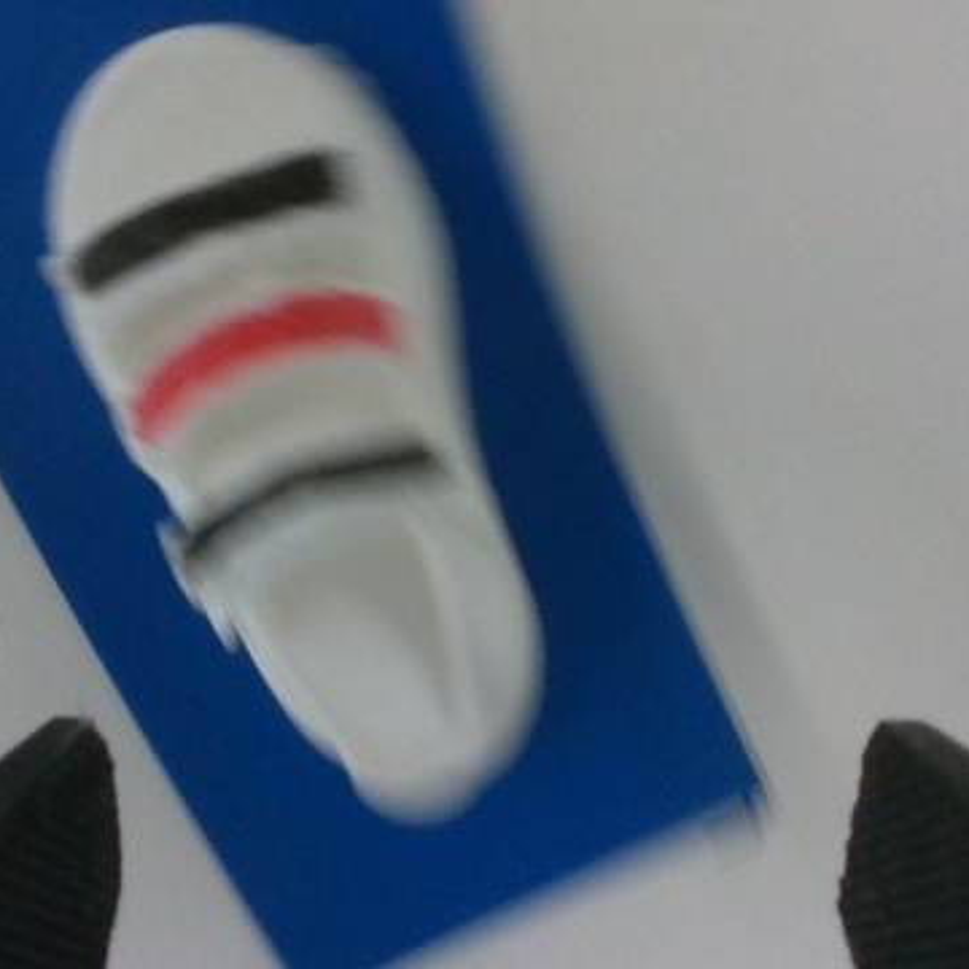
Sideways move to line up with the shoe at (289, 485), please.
3 cm to the left
